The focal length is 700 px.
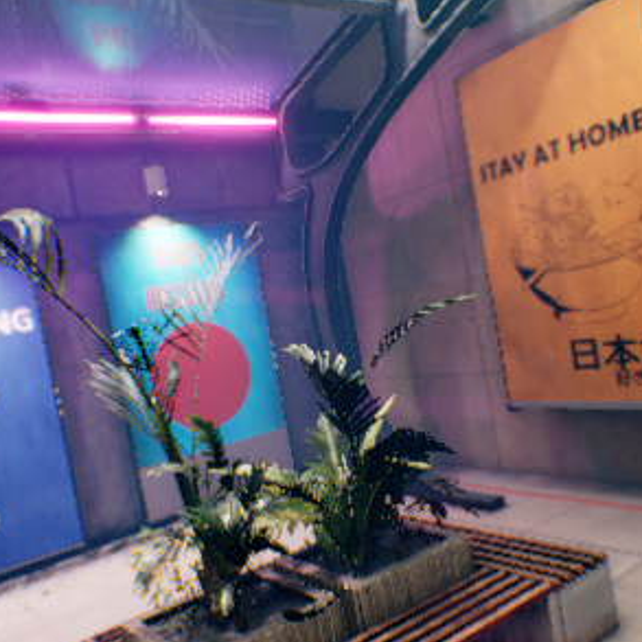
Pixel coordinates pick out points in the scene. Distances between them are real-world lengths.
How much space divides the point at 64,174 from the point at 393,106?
15.8 feet

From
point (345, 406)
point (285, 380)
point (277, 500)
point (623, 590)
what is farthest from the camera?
point (285, 380)

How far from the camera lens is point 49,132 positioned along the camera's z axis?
920 centimetres

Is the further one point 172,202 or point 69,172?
point 172,202

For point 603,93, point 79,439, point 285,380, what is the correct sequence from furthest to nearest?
point 285,380
point 79,439
point 603,93

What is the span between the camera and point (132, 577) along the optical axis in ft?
28.9

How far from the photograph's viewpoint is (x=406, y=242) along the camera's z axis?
11.6 meters

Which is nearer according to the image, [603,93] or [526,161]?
[603,93]

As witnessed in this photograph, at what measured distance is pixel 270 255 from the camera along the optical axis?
40.0 feet

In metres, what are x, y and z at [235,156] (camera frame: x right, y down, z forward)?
(-1.42, -2.75, 11.93)

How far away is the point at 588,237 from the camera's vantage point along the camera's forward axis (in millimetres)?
7917

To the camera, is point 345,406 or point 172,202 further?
point 172,202

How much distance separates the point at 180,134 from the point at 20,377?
4.07 m

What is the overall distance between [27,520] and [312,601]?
19.7ft

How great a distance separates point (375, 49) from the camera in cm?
1153

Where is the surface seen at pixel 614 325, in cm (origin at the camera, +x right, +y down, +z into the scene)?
(331, 6, 780)

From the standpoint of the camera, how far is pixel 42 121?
9201mm

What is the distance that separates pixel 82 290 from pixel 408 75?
548cm

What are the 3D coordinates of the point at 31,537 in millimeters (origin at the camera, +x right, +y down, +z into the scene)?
(-3888, 2934, 9461)

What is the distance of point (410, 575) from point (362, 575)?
0.38m

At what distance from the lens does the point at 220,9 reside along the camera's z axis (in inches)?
915

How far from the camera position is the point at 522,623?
522 centimetres

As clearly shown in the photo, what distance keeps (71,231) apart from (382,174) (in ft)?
16.5
